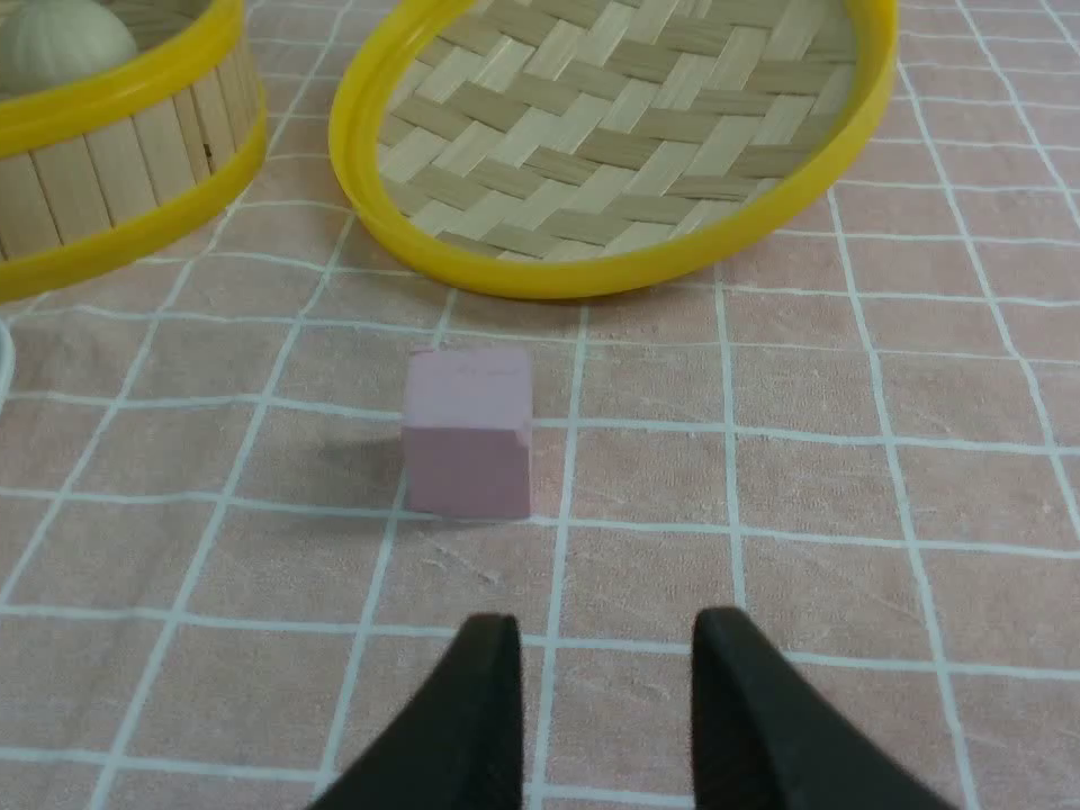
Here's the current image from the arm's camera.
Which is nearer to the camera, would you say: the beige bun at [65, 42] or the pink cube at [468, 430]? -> That would be the pink cube.
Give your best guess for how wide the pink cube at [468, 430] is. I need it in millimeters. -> About 34 millimeters.
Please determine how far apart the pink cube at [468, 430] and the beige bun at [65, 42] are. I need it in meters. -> My estimate is 0.240 meters.
